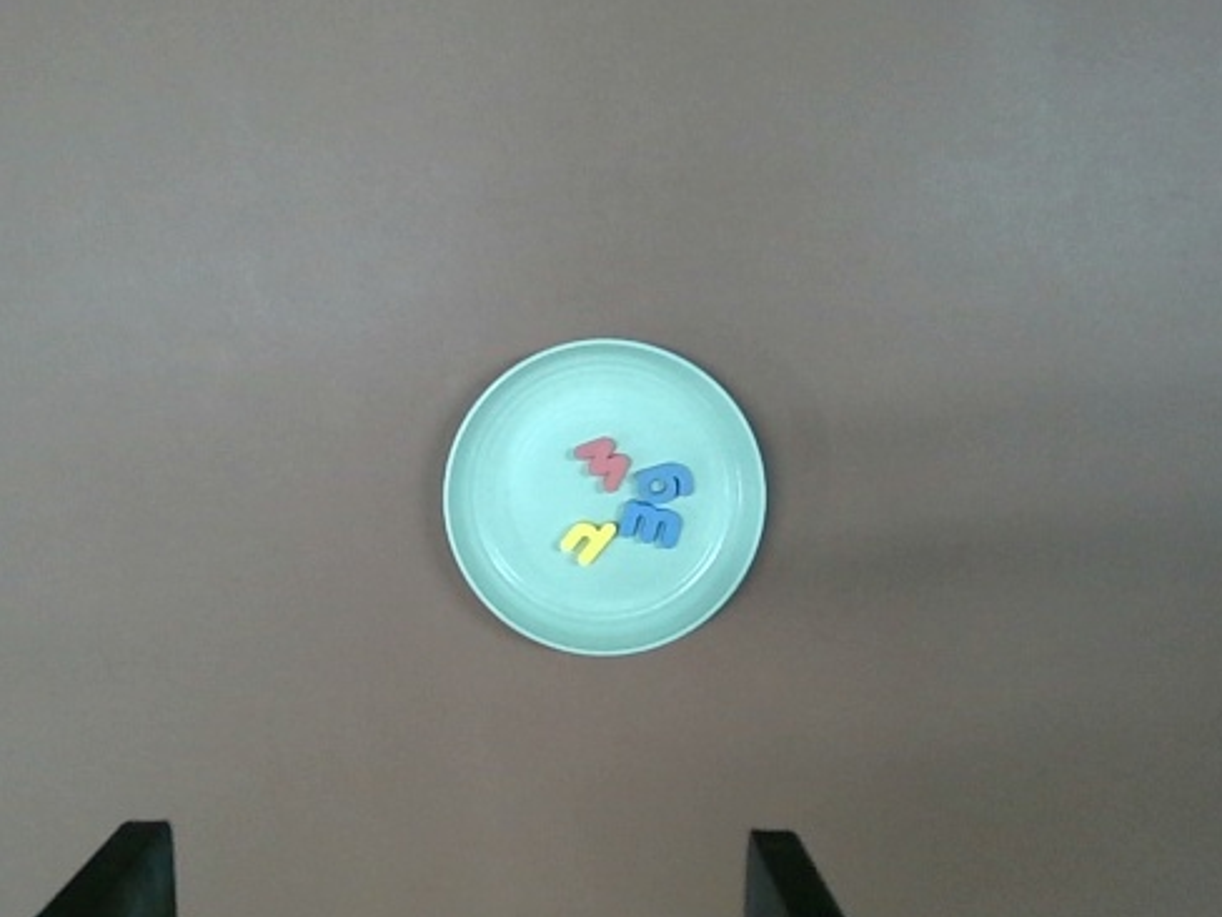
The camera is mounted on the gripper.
Prompt: how wide would u say the green plate at (527, 502) is
Response: approx. 7.9 inches

Prompt: Need depth of the green plate at (527, 502) from the camera.
Response: approx. 24.7 inches

